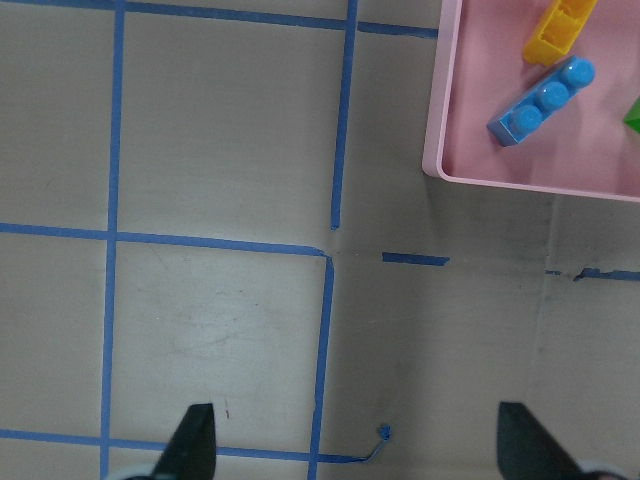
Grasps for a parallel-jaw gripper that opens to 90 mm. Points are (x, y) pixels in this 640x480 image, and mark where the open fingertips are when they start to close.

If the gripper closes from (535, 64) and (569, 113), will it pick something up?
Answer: Yes

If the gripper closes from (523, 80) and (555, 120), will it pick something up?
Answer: Yes

